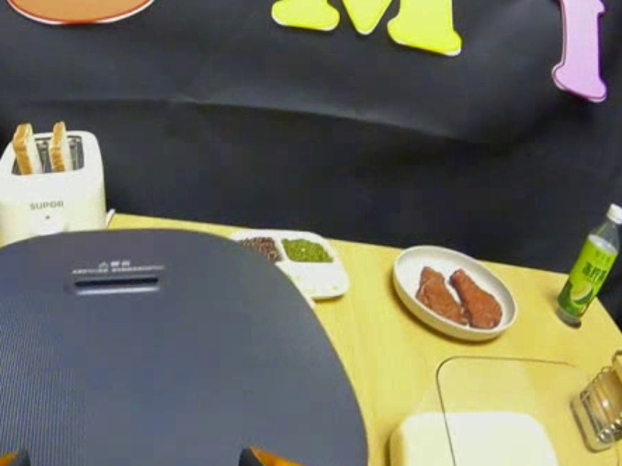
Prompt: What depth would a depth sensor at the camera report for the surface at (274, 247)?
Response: 63.2 cm.

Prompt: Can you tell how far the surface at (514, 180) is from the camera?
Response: 85.0 cm.

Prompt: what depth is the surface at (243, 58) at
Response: 67.1 cm.

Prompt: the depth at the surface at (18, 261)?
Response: 21.0 cm.

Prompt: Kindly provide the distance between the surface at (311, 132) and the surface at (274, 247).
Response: 24.6 cm.

